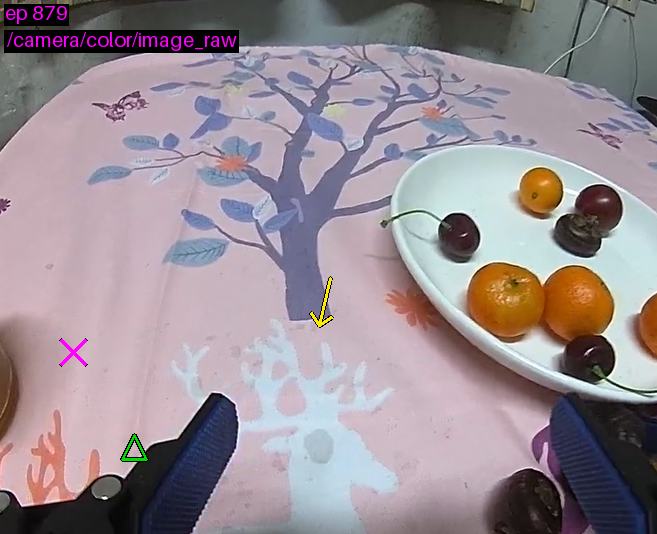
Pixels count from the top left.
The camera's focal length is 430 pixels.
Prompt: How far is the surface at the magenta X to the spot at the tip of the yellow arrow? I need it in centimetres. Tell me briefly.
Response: ~14.0 centimetres

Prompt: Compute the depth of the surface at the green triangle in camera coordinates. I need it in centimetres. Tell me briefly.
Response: 17.1 centimetres, roughly.

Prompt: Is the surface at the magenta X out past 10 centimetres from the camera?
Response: Yes

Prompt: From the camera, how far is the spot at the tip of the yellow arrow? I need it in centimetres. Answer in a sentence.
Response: Its depth is about 23.1 centimetres.

